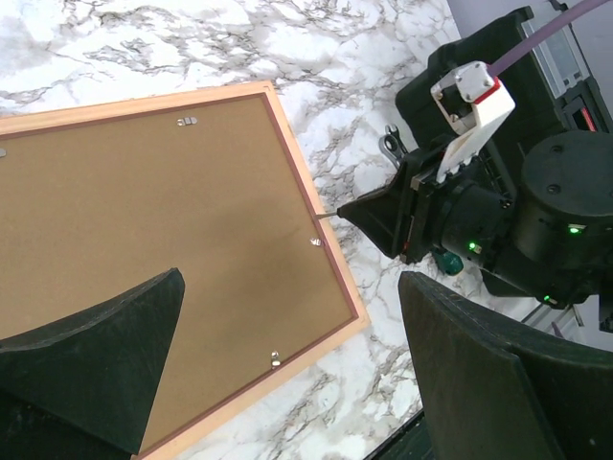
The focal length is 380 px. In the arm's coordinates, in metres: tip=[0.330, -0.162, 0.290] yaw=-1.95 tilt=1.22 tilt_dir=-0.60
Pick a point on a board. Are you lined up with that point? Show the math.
Board: at (120, 192)
Spot straight below the gripper: (165, 318)
Offset right in the picture ~ -0.056 m
Offset up in the picture ~ 0.118 m
Picture right, in the arm's axes = (cos(yaw), sin(yaw)) = (cos(-1.95), sin(-1.95)) = (-0.370, -0.929)
Picture up, in the arm's axes = (-sin(yaw), cos(yaw)) = (0.929, -0.370)
Move = offset right * picture right + offset up * picture up = -0.056 * (-0.370, -0.929) + 0.118 * (0.929, -0.370) = (0.130, 0.008) m
Target = tip + move = (0.330, -0.162) + (0.130, 0.008) = (0.460, -0.154) m
Length of the move = sqrt(0.130**2 + 0.008**2) = 0.130 m
Lined up (within 0.02 m)? 0.130 >= 0.02, so no
